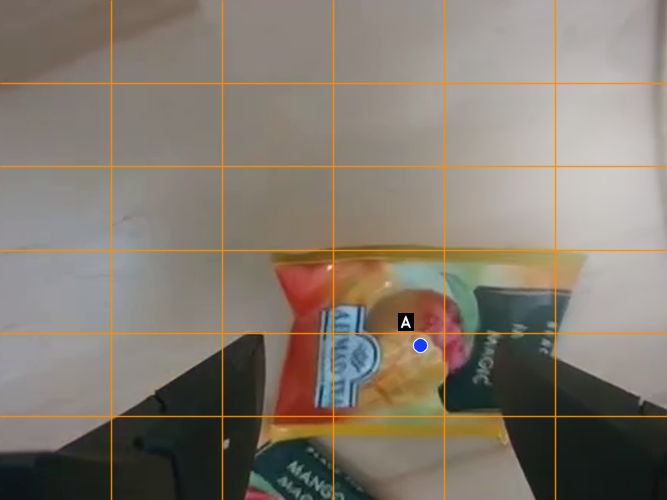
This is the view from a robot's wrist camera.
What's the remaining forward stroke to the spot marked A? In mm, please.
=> 27 mm
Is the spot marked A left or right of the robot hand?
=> right
